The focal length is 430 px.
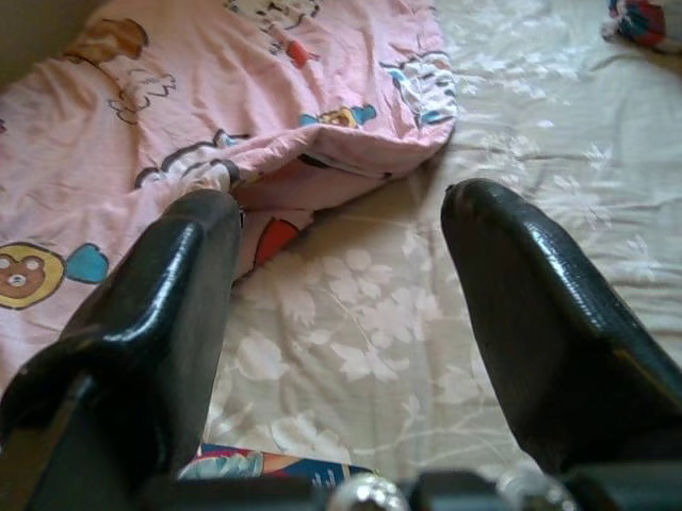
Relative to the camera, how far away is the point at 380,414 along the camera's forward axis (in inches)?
13.98

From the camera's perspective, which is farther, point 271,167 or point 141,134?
point 141,134

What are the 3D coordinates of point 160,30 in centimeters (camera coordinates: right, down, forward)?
(-31.3, -39.8, 75.2)

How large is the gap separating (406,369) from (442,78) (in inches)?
18.98

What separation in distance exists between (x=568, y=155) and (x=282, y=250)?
0.404m

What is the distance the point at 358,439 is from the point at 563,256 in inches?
12.51

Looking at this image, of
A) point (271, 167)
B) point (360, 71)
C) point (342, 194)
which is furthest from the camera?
point (360, 71)

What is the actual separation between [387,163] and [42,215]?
1.252 ft

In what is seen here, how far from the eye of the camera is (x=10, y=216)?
45.2 cm

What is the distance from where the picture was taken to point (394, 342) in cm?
39.7

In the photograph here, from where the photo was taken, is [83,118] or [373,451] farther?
[83,118]

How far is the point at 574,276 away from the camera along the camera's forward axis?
0.200 feet

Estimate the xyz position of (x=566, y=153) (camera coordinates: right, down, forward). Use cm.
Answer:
(31.1, -13.4, 56.5)

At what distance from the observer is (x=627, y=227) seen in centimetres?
48.4

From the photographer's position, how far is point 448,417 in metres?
0.354

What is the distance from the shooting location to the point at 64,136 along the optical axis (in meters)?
0.554

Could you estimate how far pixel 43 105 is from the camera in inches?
23.81
